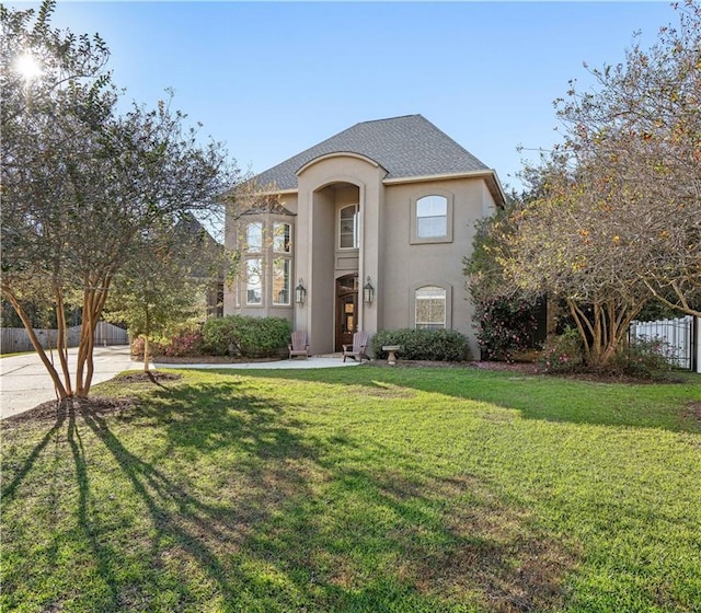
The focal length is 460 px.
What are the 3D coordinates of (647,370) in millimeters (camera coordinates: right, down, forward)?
(8278, 1784, 12734)

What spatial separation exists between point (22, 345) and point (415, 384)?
22.7 meters

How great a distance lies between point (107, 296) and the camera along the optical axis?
9336 mm

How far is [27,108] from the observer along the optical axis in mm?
5176

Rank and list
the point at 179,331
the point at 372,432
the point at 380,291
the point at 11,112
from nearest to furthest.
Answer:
the point at 11,112 < the point at 372,432 < the point at 179,331 < the point at 380,291

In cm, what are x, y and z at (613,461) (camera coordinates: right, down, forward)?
(321, 189, 557)

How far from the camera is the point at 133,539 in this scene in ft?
12.1

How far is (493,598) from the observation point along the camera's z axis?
3000 mm

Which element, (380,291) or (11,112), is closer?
(11,112)

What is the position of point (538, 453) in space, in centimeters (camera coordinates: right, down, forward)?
(240, 188, 585)

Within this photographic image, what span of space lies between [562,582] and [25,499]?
480cm

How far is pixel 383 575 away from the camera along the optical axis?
127 inches

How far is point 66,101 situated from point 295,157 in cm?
1680

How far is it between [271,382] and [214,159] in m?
5.57

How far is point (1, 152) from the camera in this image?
4988mm

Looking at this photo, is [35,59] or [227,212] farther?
[227,212]

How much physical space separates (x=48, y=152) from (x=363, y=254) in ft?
43.2

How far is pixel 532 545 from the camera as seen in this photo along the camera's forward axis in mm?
3621

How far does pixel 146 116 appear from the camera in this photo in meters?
7.41

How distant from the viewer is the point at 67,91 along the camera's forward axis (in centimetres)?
574

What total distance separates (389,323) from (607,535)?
47.3 feet

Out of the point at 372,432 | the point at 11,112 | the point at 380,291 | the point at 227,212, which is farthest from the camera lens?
the point at 380,291

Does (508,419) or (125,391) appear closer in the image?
(508,419)
